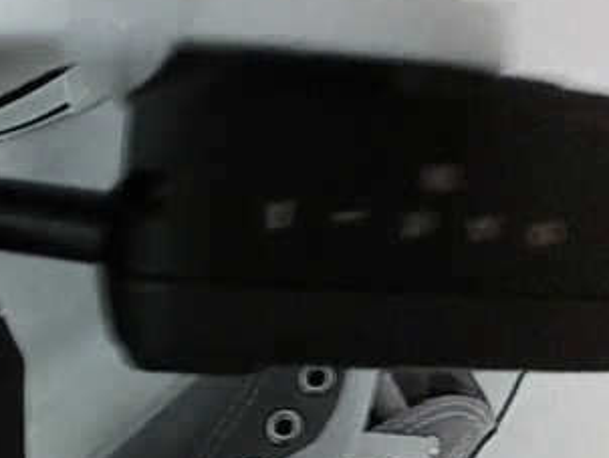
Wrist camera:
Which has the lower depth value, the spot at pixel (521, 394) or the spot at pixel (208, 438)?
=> The spot at pixel (208, 438).
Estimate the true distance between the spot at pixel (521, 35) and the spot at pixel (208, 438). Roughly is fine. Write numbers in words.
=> Twenty-three centimetres.
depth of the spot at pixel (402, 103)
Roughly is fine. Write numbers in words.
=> Five centimetres.
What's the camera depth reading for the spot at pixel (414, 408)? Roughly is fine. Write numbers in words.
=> Nineteen centimetres.
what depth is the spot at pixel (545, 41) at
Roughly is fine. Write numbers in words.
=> Thirty-one centimetres.
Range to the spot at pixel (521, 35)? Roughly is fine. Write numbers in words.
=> Thirty centimetres.
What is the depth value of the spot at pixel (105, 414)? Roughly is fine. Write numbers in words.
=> Twenty-one centimetres.
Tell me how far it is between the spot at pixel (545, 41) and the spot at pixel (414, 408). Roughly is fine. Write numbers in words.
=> Twenty centimetres.
